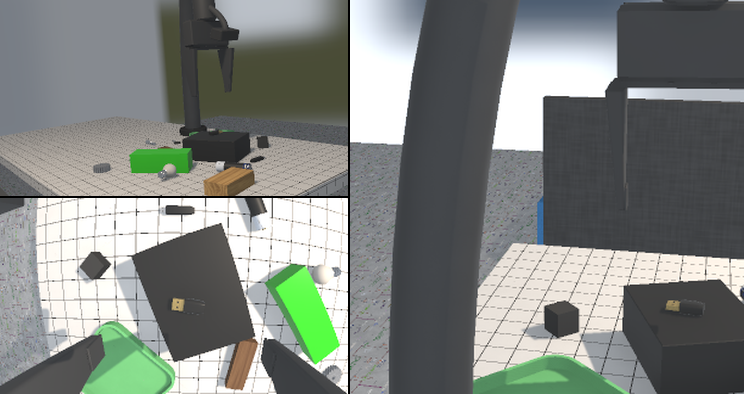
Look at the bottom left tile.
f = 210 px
Would you say the tray at (128, 374) is less than 9cm from the gripper's fingertips? True or false?
Answer:
false
Please state the horizontal and vertical adjustment that aligns the gripper's axis with the battery at (254, 202). [centimetres] No need to be exact. Just the number. Use signs: + is right and down.
Answer:
(8, -12)
what's the in-plane offset to the block at (241, 364) from the tool tip's line
[centimetres] No need to be exact. Just the number. Use signs: + is right and down.
Answer:
(7, 9)
How much distance separates the camera from the battery at (254, 202), in centimetres? No need to be exact. Just the number.
Answer:
21
If the hand keeps moving straight where it points, how far until the fingertips are level with the plug at (189, 306), in centimetres? No need to be exact. Just the number.
Answer:
9
